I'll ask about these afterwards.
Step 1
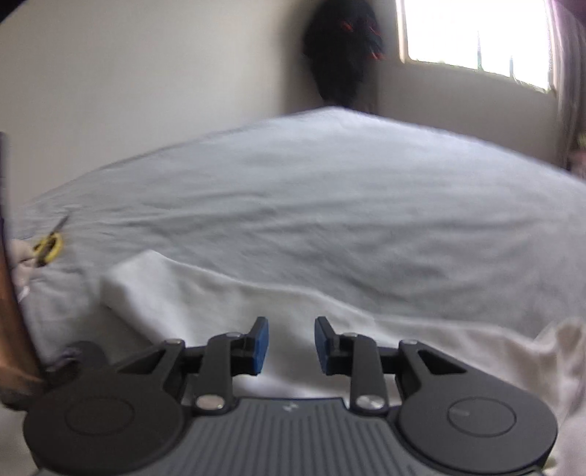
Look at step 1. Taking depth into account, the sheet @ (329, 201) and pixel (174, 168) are 15 in apart.
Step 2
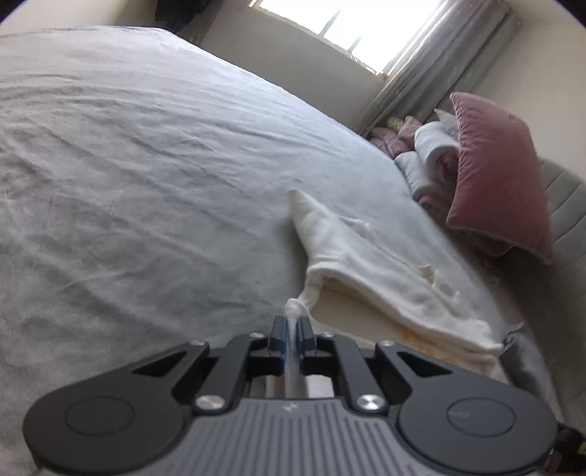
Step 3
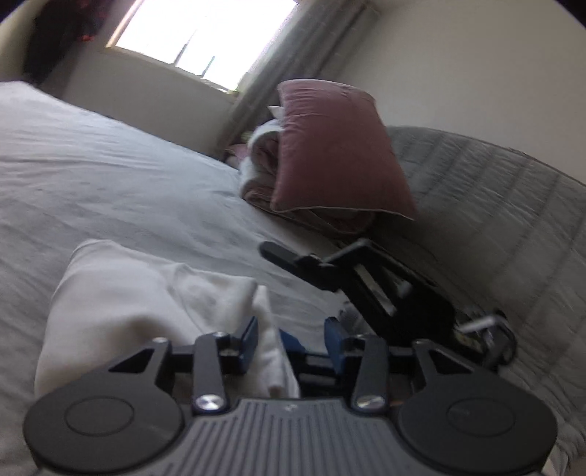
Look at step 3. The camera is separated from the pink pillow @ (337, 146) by 27 in.
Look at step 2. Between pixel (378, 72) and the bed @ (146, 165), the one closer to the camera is the bed @ (146, 165).
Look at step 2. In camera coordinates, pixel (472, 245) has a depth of 32 in.
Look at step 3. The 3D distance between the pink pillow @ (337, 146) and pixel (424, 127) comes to 28 in.
